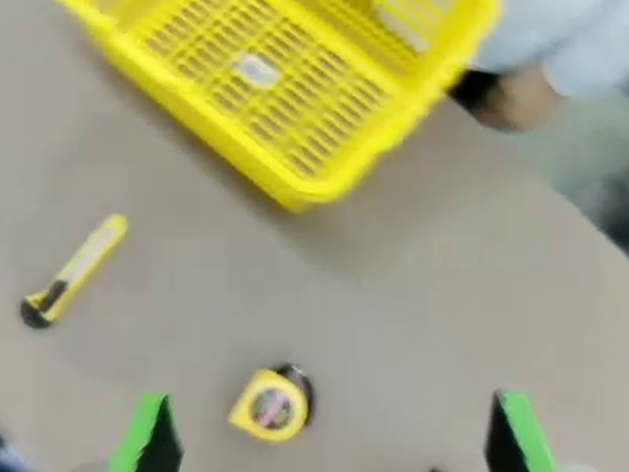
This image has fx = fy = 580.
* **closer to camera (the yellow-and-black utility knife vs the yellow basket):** the yellow-and-black utility knife
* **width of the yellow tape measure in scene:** 6 centimeters
